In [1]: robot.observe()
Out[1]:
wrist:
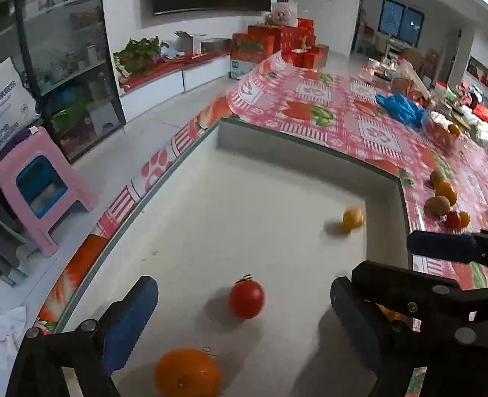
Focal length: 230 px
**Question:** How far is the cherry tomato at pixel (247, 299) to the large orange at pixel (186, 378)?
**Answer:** About 6.0 centimeters.

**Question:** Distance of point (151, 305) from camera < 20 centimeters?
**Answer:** Yes.

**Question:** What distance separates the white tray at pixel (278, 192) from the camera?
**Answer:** About 22.0 centimeters.

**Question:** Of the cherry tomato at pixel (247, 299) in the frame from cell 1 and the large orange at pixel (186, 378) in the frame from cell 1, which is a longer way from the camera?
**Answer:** The cherry tomato.

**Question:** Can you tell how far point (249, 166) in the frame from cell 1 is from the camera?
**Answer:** About 24.3 centimeters.

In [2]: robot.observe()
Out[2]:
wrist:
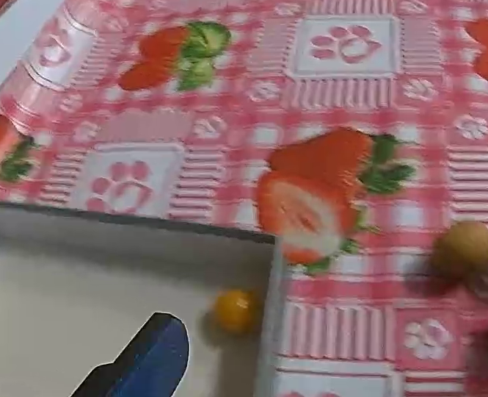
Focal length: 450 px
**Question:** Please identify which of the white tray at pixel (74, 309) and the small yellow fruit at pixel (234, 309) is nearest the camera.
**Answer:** The small yellow fruit.

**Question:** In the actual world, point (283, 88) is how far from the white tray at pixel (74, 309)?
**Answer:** About 18.3 centimeters.

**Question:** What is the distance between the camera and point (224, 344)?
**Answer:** About 20.1 centimeters.

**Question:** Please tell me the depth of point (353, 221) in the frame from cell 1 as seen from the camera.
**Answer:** About 18.6 centimeters.

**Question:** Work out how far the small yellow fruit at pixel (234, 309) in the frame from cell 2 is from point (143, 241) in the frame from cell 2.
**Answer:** About 5.9 centimeters.

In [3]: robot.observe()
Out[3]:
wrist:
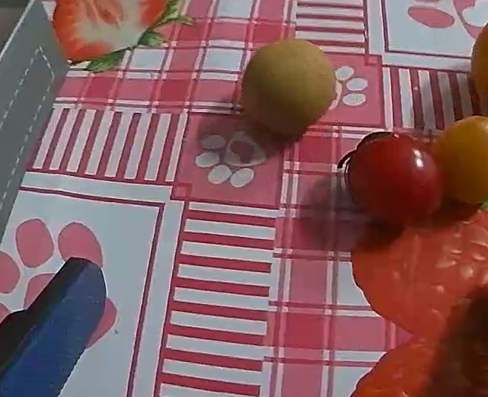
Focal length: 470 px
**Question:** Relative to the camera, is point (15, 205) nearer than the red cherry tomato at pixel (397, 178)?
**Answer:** No.

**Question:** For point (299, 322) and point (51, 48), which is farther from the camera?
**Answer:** Point (51, 48).

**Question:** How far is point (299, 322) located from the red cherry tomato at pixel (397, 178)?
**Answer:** About 4.3 centimeters.

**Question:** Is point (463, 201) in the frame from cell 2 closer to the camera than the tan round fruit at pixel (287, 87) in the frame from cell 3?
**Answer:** No.

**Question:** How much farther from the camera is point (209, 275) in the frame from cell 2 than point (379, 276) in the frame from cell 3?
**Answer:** 10.1 centimeters.

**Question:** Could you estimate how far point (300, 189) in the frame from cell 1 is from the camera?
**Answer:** About 22.4 centimeters.

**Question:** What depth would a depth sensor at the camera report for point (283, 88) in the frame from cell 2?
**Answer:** About 28.4 centimeters.

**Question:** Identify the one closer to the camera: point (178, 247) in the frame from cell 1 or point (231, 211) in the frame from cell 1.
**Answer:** Point (178, 247) in the frame from cell 1.

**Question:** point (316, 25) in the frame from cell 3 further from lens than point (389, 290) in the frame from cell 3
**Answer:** Yes.

